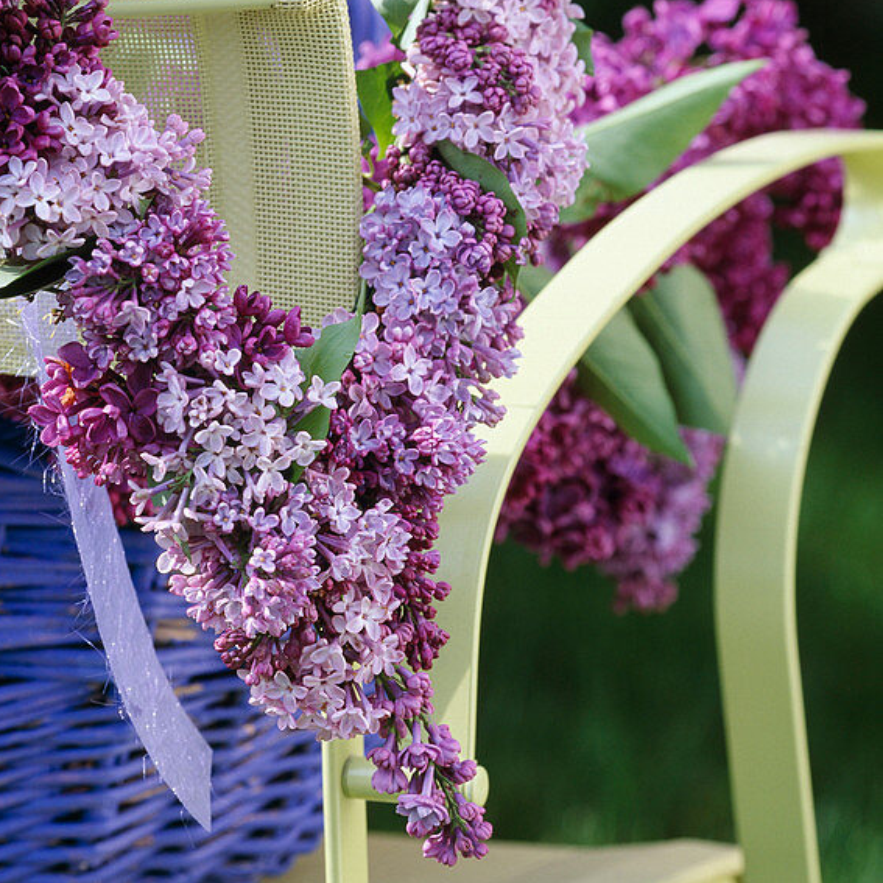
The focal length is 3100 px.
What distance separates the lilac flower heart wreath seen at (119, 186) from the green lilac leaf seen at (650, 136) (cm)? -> About 35.2 centimeters.
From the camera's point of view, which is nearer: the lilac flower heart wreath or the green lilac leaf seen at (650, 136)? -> The lilac flower heart wreath.
